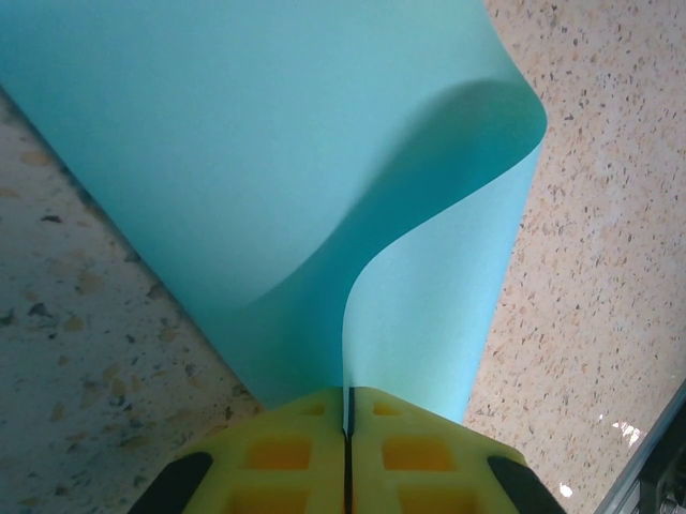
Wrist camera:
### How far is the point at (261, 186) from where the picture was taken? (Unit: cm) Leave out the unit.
8.0

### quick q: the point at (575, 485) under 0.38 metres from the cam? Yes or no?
yes

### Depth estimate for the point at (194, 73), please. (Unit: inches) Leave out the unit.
2.7

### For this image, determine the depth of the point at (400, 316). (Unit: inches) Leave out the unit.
4.2

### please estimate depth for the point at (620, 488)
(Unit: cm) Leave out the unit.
25.1

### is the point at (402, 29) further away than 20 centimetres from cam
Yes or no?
no

